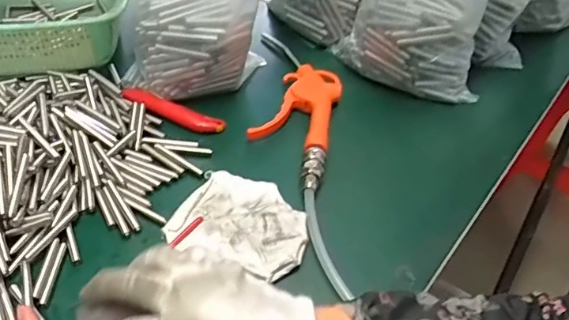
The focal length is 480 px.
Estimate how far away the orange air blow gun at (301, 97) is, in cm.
53.2
